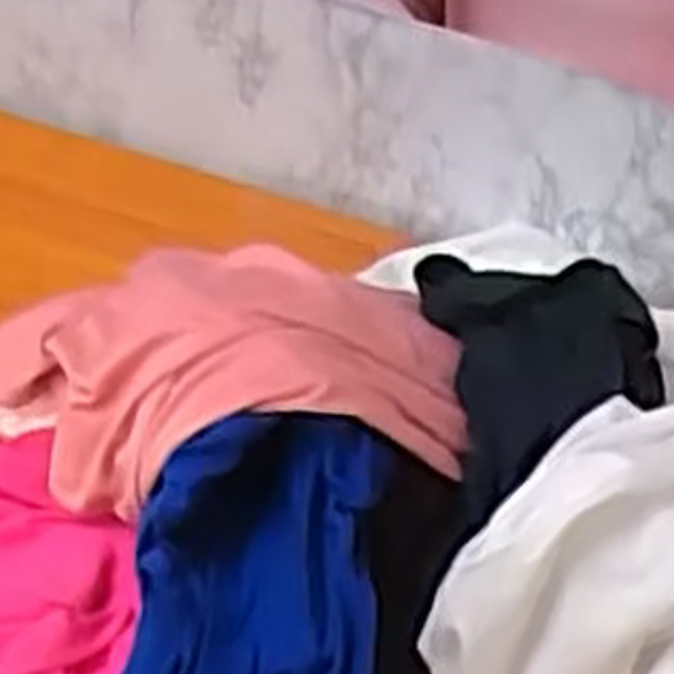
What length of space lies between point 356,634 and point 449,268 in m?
0.258

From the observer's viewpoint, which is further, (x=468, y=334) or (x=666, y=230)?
(x=666, y=230)

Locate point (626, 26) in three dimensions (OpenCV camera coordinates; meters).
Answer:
(0.172, -0.185, 0.956)

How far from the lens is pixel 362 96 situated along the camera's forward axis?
1.050 meters

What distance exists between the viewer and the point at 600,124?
996 millimetres

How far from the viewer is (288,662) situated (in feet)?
2.383

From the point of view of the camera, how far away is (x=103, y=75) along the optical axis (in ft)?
3.734

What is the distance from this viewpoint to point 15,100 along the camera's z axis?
1.190 meters

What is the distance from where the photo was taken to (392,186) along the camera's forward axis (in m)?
1.091

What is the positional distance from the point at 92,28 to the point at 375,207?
23.8 centimetres

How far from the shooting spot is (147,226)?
43.25 inches

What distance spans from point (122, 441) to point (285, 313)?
4.19 inches

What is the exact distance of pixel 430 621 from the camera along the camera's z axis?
2.458ft

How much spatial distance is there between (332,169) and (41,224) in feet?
0.700

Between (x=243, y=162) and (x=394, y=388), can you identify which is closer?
(x=394, y=388)

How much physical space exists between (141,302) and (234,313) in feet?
0.286

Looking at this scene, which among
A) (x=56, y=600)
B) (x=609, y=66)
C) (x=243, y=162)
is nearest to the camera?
(x=56, y=600)

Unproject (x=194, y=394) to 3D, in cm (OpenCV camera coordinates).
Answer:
(-7.0, 2.8, 76.4)

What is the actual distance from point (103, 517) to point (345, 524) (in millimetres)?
150

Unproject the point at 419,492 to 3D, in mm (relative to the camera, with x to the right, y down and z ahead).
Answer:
(42, 80, 813)

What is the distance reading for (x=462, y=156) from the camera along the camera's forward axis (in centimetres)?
105.6

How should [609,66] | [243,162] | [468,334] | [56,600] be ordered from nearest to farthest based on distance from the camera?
[56,600], [468,334], [609,66], [243,162]

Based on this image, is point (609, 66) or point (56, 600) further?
point (609, 66)
